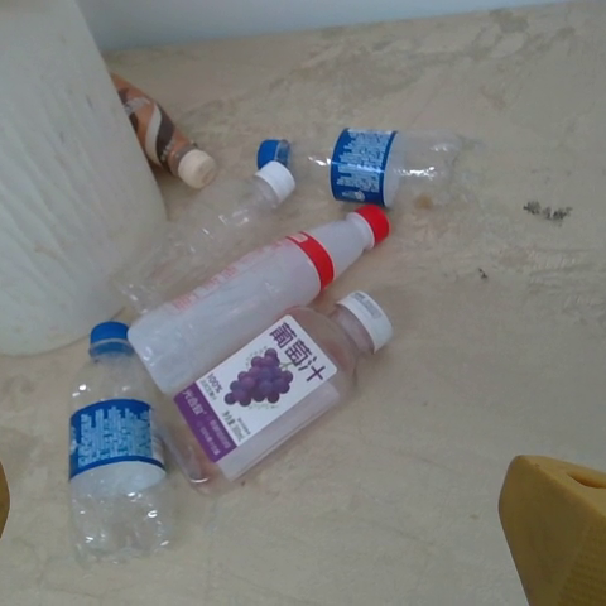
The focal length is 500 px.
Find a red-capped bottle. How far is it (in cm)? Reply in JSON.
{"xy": [253, 303], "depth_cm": 32.2}
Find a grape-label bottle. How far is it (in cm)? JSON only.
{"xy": [272, 385], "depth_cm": 30.3}
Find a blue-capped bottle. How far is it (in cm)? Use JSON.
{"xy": [115, 455], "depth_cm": 28.8}
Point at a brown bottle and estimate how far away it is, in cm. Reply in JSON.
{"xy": [158, 133], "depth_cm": 45.8}
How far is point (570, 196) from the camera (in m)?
0.370
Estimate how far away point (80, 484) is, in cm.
28.4
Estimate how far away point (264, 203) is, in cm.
39.5
